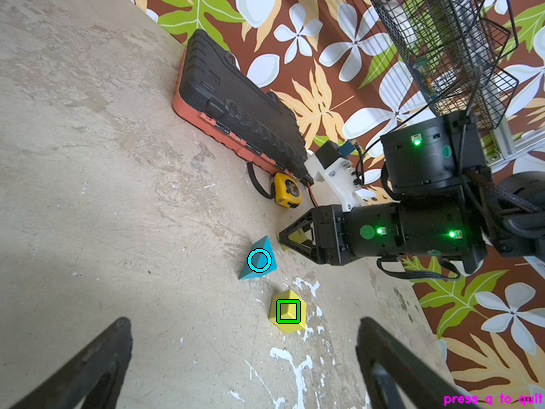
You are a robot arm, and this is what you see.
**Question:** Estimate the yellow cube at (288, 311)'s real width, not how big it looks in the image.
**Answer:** 43 millimetres or so.

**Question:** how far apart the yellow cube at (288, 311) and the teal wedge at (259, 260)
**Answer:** Roughly 60 millimetres in a straight line.

